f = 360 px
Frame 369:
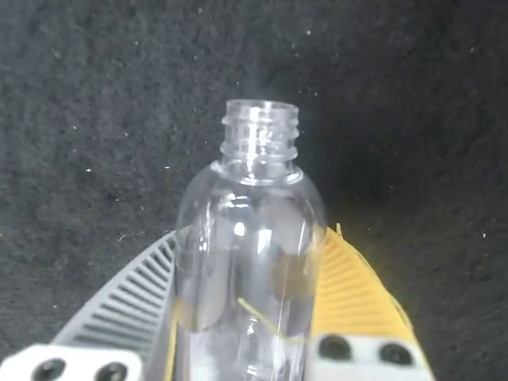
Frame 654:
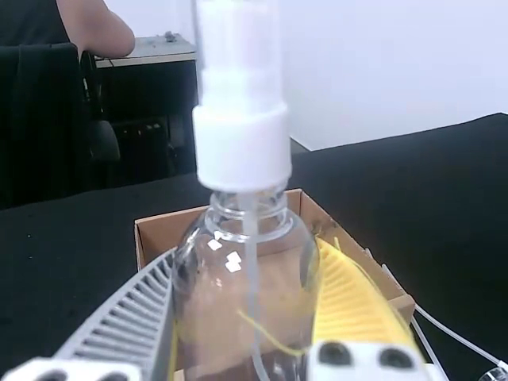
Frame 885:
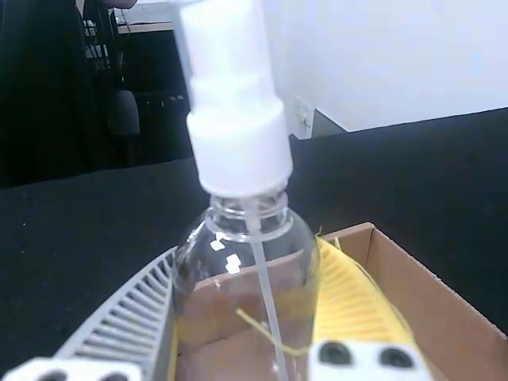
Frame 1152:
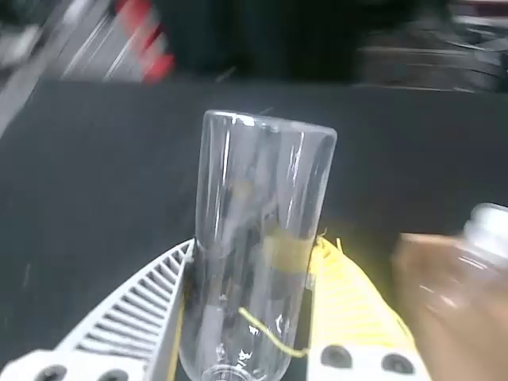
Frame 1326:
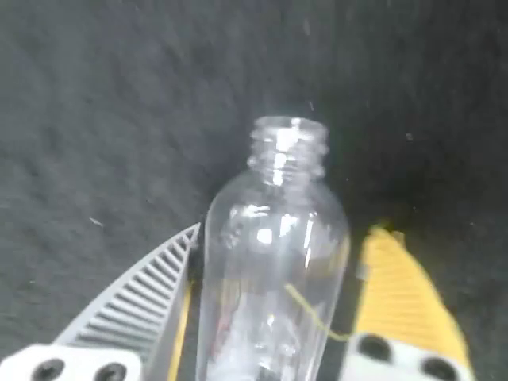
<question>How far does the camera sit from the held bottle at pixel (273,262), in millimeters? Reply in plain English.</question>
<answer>The distance between the lens and the held bottle at pixel (273,262) is 103 mm.</answer>
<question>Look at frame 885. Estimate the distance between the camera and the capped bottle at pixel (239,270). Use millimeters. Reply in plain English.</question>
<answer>The distance from the camera to the capped bottle at pixel (239,270) is 93 mm.</answer>
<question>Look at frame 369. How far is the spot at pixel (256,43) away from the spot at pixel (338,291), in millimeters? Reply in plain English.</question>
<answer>From the spot at pixel (256,43) to the spot at pixel (338,291) it is 78 mm.</answer>
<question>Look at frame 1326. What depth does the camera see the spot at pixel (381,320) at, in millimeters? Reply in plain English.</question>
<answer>The camera depth at the spot at pixel (381,320) is 88 mm.</answer>
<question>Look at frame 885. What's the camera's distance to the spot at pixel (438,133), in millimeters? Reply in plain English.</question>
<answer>The camera depth at the spot at pixel (438,133) is 486 mm.</answer>
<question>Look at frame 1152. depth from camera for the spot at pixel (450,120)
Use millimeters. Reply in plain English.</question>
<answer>Measured from the camera, the spot at pixel (450,120) is 414 mm away.</answer>
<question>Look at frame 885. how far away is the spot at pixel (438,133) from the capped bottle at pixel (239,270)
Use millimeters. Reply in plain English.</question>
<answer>distance from the capped bottle at pixel (239,270) to the spot at pixel (438,133) is roughly 480 mm</answer>
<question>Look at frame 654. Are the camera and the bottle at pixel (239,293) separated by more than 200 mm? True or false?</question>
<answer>false</answer>
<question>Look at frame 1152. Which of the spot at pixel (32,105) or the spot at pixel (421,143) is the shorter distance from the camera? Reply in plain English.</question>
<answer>Of the spot at pixel (32,105) and the spot at pixel (421,143), the camera is closer to the spot at pixel (421,143).</answer>
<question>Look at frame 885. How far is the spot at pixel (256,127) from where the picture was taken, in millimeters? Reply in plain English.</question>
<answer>The spot at pixel (256,127) has a depth from the camera of 82 mm.</answer>
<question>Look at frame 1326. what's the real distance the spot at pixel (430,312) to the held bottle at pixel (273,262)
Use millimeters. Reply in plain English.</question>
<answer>The held bottle at pixel (273,262) lies at a distance from the spot at pixel (430,312) of about 41 mm.</answer>
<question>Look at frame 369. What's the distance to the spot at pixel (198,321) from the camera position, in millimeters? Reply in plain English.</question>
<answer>The photo places the spot at pixel (198,321) at a depth of 99 mm.</answer>
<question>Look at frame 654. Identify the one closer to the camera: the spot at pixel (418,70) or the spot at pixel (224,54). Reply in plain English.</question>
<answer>Measured from the camera, the closer of the spot at pixel (418,70) and the spot at pixel (224,54) is the spot at pixel (224,54).</answer>
